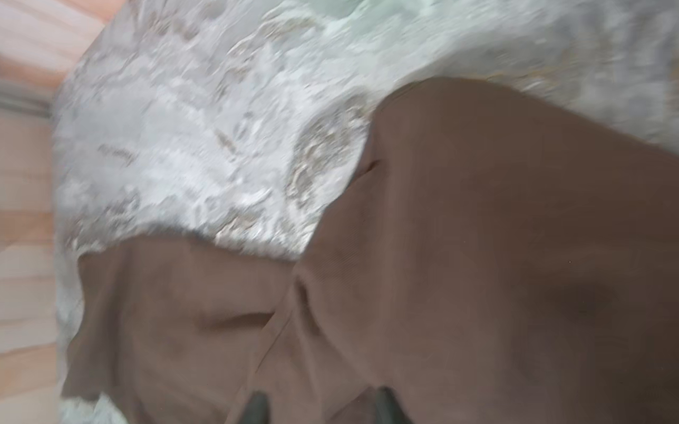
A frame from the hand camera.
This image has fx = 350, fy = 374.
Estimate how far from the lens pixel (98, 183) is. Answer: about 52.9 cm
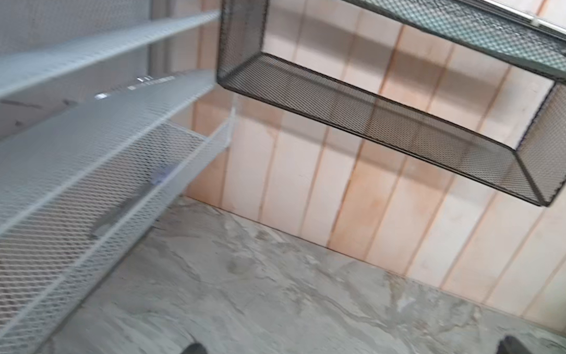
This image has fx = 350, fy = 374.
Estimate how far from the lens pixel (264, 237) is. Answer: about 55.6 cm
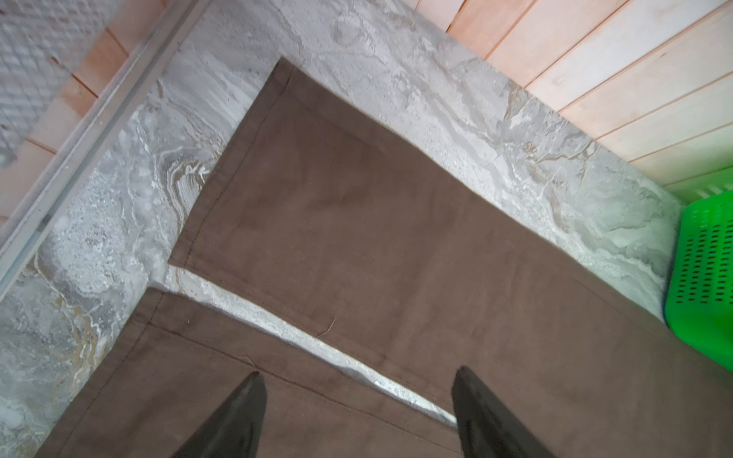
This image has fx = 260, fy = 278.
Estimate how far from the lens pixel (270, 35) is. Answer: about 27.6 cm
